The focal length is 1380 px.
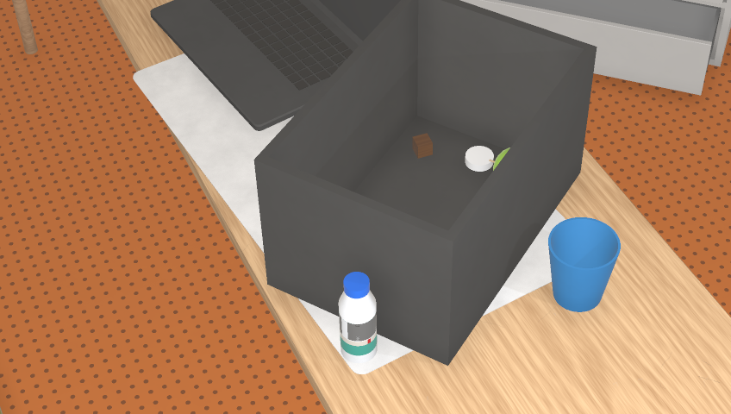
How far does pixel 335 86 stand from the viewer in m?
1.681

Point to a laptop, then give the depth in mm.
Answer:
[269,47], 2053 mm

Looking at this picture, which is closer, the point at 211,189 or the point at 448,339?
the point at 448,339

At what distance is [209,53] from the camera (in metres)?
2.046

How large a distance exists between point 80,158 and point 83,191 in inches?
3.88

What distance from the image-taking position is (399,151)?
190.5cm

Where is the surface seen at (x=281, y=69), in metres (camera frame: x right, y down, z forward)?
(-0.123, -0.202, 2.016)

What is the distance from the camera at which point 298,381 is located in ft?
7.880

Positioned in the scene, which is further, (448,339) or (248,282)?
(248,282)

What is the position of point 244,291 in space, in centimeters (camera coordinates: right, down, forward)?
(-22.4, 15.6, 254.9)

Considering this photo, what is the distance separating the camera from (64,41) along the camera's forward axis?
10.063ft

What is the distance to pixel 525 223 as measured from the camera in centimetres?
172.2

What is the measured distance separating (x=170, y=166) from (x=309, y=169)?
3.709 ft

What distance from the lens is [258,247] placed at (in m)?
1.791

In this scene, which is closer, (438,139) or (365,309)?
(365,309)

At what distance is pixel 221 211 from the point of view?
183.8 centimetres

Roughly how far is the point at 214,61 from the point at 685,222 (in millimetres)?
1070

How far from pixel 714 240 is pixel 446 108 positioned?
913 mm

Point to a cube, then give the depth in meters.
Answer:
(422, 145), 1.881 meters
